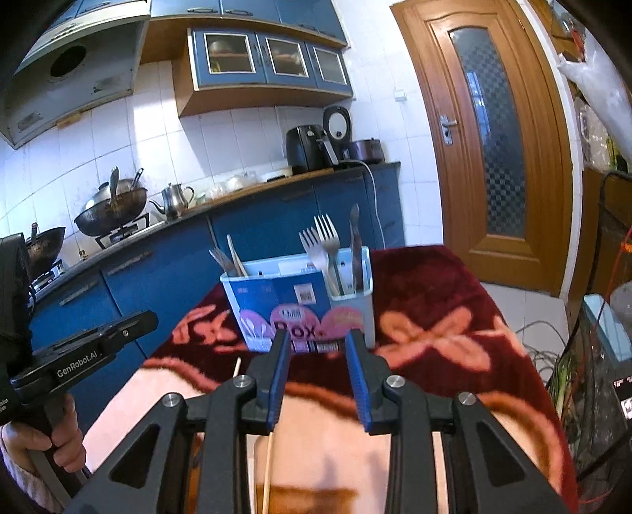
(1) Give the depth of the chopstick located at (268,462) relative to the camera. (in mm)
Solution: 168 millimeters
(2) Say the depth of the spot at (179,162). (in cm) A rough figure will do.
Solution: 99 centimeters
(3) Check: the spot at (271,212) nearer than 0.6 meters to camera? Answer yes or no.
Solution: no
